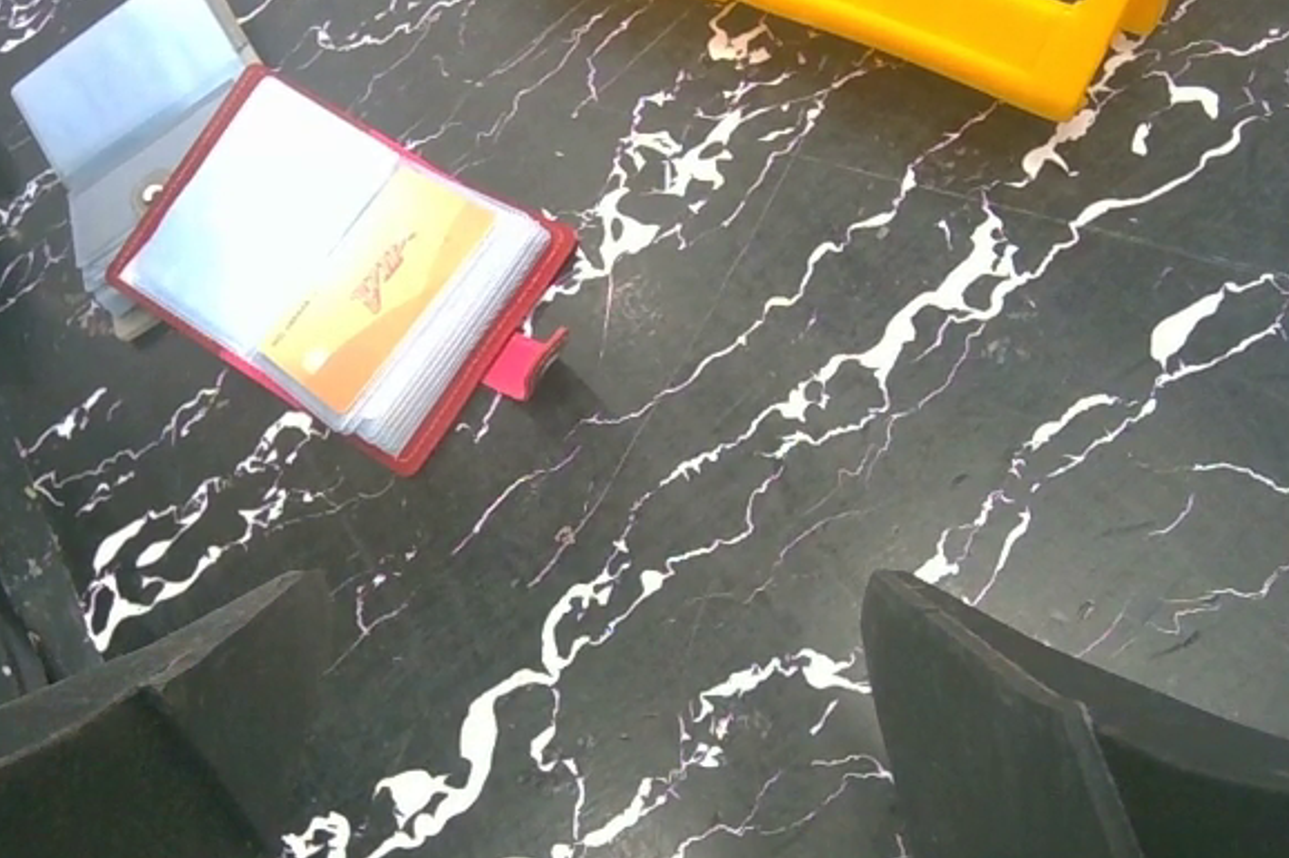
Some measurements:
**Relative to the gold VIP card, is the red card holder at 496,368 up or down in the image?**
Down

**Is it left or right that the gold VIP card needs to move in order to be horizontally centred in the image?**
Right

